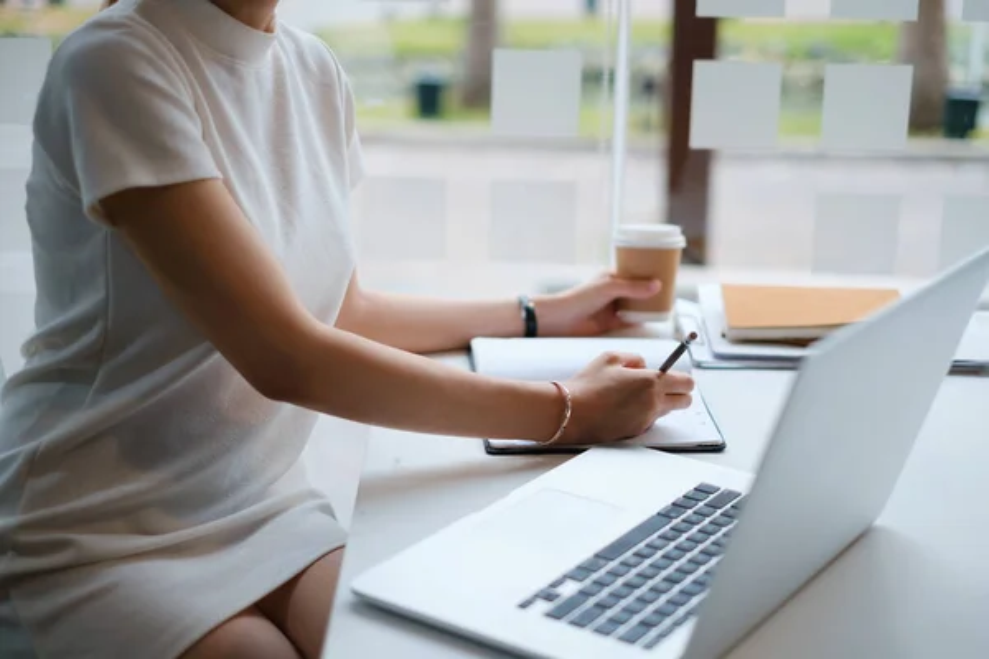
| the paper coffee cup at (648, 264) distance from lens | 2.16 m |
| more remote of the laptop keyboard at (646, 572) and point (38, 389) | point (38, 389) |
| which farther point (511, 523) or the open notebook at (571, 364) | the open notebook at (571, 364) |
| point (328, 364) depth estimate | 1.68 m |
